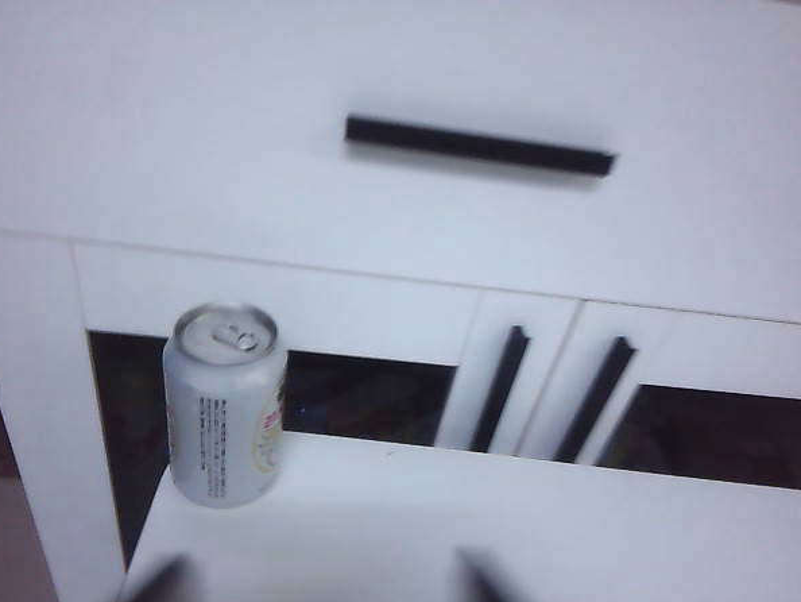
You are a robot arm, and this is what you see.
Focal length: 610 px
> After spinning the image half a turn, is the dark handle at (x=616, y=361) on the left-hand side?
Yes.
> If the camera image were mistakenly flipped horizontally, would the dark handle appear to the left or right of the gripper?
Left.
